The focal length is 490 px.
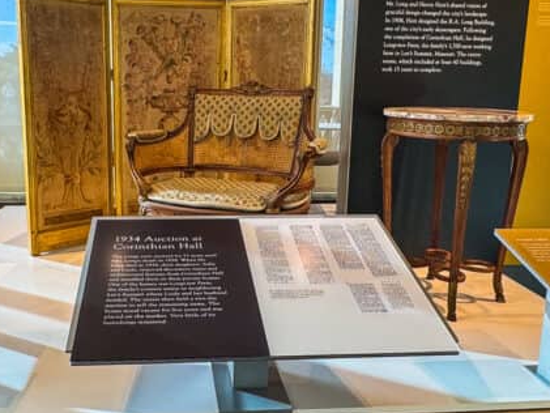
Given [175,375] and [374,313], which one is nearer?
[374,313]

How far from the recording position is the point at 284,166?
338 cm

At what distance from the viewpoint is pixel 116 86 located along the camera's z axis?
3.25 m

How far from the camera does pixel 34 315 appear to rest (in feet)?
7.76

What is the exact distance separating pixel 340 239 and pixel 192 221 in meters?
0.55

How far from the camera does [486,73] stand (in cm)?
283

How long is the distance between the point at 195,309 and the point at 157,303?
0.37 feet

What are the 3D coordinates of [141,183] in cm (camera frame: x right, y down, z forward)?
(-85, -17, 298)

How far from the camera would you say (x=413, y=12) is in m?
2.65

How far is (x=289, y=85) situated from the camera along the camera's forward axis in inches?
137

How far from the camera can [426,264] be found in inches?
116

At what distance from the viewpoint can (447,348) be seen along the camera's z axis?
1.52 metres

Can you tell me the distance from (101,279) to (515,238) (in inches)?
59.0

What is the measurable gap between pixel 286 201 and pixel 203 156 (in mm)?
775

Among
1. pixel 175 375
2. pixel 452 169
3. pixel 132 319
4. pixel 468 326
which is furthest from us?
pixel 452 169

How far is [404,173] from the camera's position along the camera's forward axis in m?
2.95

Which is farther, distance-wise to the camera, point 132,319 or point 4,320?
point 4,320

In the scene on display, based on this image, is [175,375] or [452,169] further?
[452,169]

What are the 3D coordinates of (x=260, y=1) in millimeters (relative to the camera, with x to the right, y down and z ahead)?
(-119, -1452, 3268)

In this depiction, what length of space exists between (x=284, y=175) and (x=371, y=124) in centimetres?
80

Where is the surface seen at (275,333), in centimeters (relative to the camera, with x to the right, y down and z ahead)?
(-2, 34, 149)

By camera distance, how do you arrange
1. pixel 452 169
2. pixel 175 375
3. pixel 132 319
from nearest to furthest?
pixel 132 319
pixel 175 375
pixel 452 169

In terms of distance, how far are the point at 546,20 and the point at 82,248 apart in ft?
10.3
